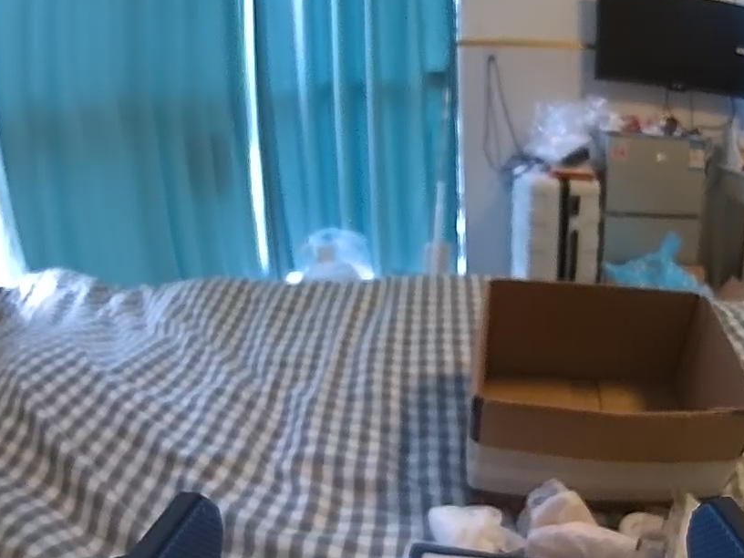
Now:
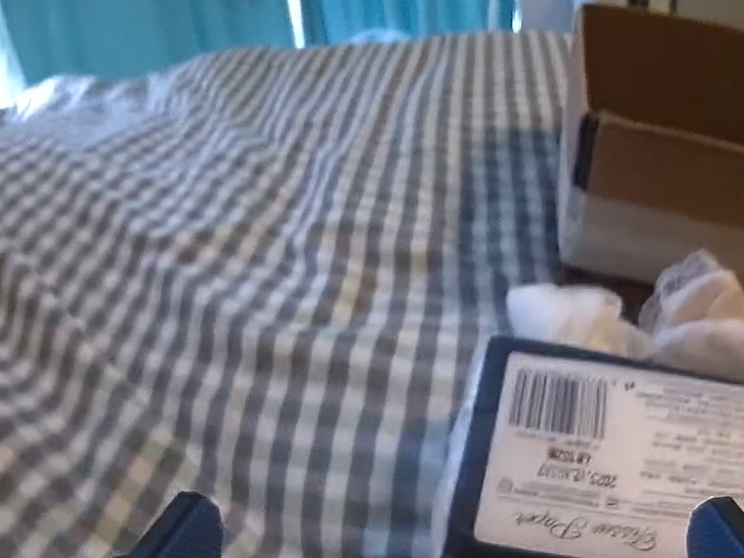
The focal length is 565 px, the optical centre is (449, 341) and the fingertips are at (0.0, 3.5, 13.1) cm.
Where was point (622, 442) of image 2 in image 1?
out of view
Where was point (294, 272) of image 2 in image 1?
[283, 491]
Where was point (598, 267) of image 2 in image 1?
[493, 488]
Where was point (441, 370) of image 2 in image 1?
out of view
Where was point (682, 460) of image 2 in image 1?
out of view
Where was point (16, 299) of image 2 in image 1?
[84, 492]
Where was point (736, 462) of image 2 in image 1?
out of view
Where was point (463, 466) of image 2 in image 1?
out of view
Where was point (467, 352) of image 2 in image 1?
[401, 550]
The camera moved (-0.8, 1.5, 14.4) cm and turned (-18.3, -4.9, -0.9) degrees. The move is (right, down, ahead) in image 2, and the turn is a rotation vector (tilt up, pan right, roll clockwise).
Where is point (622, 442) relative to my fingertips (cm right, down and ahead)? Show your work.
Same point in image 1: out of view, so can't triangulate
Estimated depth ≈ 16.3 cm
Right of the camera ≈ 5.2 cm
Down from the camera ≈ 3.1 cm
Offset = (right, down, depth) - fingertips = (5.2, 3.1, 16.3) - (0.0, 3.5, 13.1) = (5.2, -0.4, 3.2) cm
Between the fingers? no
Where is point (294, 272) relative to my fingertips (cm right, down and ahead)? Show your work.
Same point in image 1: (283, 491)
Lens distortion: too large to triangulate
Estimated depth ≈ 30.3 cm
Right of the camera ≈ -8.6 cm
Down from the camera ≈ -3.8 cm
Offset = (right, down, depth) - fingertips = (-8.6, -3.8, 30.3) - (0.0, 3.5, 13.1) = (-8.6, -7.3, 17.2) cm
Between the fingers? no
